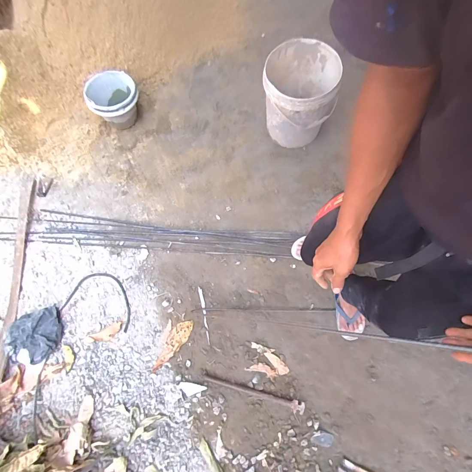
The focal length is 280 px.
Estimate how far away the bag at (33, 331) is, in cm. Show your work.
Opposite edges: (35, 310), (35, 364)
Actual size ≈ 22.9 cm
Size in pixels = 364 − 310 = 54 px
Depth = focal length × actual size ÷ size in pixels = 280 × 22.9 ÷ 54 = 118.7 cm
